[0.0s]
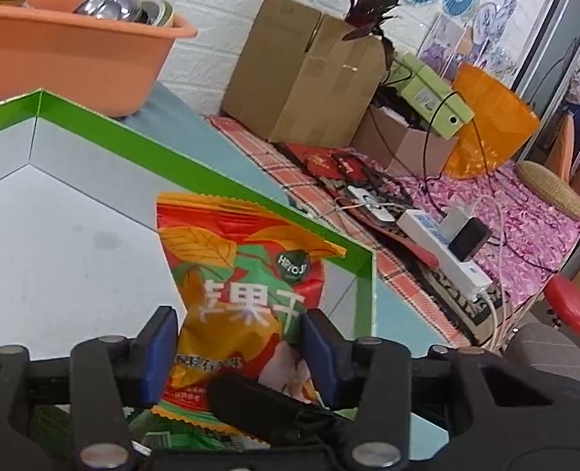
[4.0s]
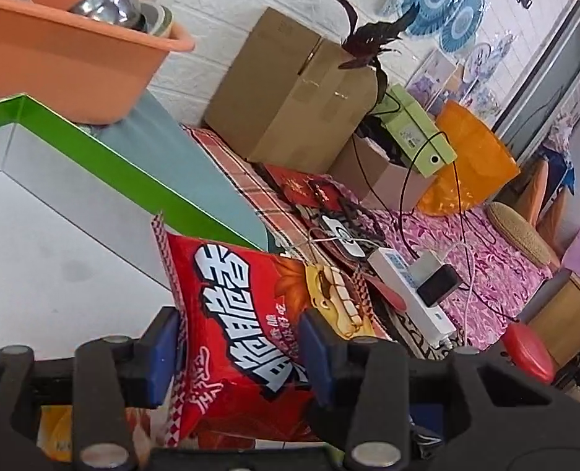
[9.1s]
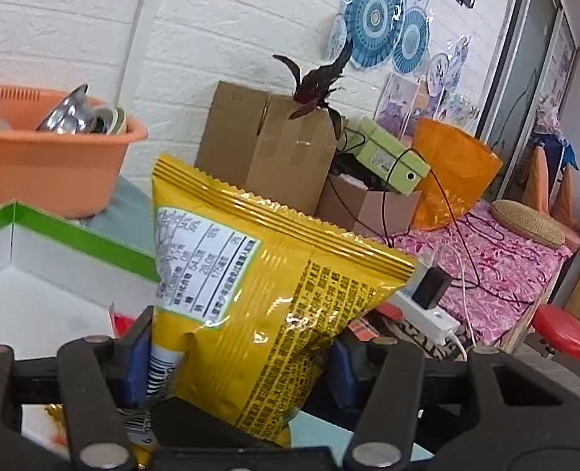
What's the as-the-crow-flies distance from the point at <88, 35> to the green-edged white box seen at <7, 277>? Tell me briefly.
Somewhere around 45.2cm.
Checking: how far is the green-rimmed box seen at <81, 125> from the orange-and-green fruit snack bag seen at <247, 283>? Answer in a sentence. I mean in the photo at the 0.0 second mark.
I'd say 23.3cm.
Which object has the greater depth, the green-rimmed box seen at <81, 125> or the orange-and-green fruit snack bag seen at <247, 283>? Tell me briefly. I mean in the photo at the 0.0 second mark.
The green-rimmed box, I'd say.
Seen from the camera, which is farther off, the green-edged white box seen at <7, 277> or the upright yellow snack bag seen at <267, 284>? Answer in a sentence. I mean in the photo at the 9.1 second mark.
The green-edged white box is further away.
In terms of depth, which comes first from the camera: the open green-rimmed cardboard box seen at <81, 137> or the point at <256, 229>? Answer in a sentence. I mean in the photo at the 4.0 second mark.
It's the open green-rimmed cardboard box seen at <81, 137>.
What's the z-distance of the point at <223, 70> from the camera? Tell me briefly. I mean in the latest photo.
86.1cm from the camera.
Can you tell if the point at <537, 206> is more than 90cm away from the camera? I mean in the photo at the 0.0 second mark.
Yep.
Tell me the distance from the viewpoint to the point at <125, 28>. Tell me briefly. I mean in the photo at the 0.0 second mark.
Roughly 35.7cm from the viewpoint.
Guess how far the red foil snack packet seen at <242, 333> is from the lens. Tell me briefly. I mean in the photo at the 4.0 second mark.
Somewhere near 14.0cm.
